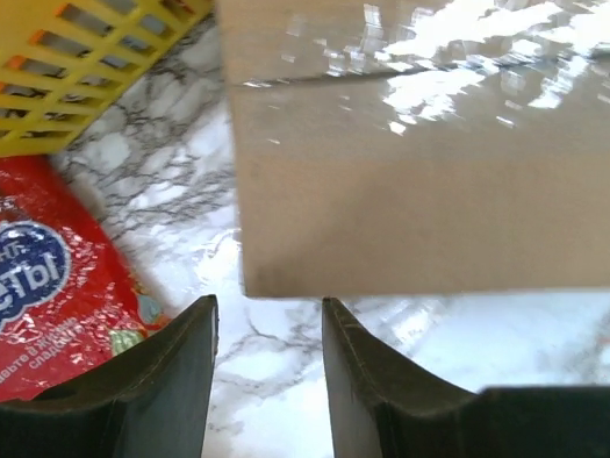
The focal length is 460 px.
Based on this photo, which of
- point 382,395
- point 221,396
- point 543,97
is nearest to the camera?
point 382,395

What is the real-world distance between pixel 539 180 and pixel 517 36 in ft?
0.162

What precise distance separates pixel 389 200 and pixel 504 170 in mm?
41

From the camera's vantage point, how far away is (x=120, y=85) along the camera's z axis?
0.263m

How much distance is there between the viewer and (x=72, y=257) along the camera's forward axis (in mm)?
266

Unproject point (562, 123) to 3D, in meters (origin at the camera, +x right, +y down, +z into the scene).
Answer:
(0.088, -0.036, 0.159)

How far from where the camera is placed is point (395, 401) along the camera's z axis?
2.63 inches

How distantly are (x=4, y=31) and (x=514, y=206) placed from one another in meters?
0.192

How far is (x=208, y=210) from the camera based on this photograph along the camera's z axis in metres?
0.284

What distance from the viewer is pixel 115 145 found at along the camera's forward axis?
28.8 centimetres

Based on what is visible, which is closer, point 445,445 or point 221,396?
point 445,445

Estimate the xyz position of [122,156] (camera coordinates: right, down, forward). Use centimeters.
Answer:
(-11.7, -4.6, 28.8)

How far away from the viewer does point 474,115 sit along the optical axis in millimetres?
162

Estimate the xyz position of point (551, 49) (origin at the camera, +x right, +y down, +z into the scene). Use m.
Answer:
(0.083, -0.060, 0.158)

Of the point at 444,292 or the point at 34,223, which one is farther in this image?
the point at 34,223

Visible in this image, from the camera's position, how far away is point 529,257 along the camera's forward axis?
16.4cm

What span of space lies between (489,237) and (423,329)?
0.124 m

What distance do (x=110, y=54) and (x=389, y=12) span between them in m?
0.142

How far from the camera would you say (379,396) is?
0.069m

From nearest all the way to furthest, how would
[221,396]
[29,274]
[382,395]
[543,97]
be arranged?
[382,395] < [543,97] < [29,274] < [221,396]

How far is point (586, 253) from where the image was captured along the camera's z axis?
6.38 inches

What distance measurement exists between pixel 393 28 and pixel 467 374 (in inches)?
8.04

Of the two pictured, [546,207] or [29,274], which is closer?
[546,207]
